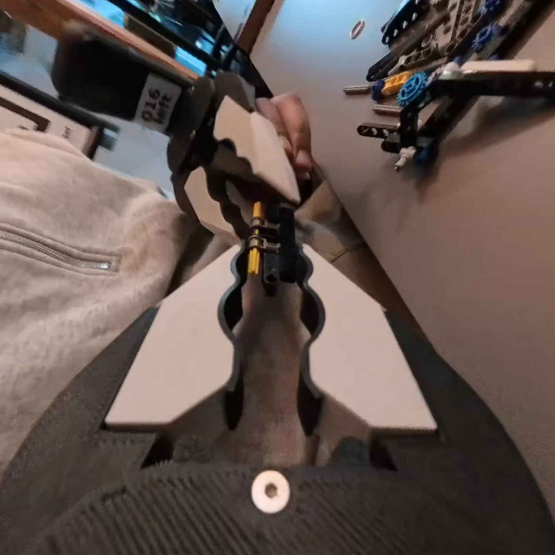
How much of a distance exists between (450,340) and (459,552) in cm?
11.3

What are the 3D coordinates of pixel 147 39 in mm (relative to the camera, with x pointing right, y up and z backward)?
(-749, 1368, -1774)

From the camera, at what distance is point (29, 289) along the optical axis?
0.197 metres

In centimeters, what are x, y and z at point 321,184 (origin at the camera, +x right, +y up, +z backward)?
(4.0, 8.6, -28.9)

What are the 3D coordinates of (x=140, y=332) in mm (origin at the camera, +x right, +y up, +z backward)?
(-37, -15, -85)

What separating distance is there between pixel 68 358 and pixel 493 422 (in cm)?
19.2

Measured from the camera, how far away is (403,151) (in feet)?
0.591

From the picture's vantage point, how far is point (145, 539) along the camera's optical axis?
1.77 inches

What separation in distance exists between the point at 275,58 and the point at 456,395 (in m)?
0.592

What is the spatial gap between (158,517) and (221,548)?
1.0 cm

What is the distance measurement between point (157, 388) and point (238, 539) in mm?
35

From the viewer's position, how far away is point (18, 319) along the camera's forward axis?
0.183 meters

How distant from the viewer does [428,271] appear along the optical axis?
164mm

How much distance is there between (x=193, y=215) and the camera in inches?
8.56

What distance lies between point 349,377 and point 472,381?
88 millimetres

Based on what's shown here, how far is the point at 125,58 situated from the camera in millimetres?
202

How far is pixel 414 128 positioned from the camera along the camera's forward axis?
0.609ft

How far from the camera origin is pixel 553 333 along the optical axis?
11.5 centimetres
